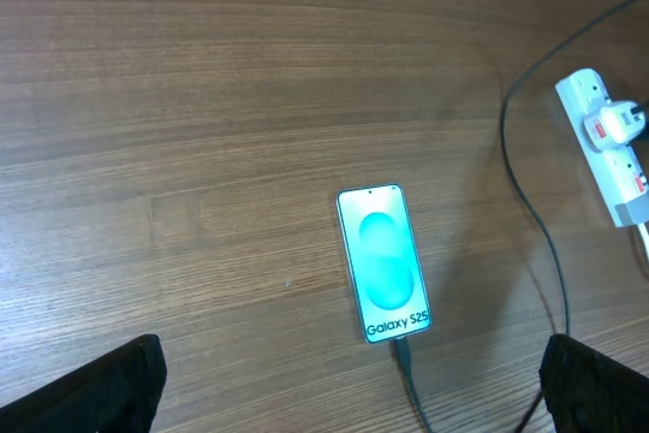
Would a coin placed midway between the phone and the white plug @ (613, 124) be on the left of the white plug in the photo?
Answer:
yes
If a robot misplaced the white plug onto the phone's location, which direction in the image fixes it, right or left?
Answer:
right
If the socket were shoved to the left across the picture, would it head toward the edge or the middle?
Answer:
the middle
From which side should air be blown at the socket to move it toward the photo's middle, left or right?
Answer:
right
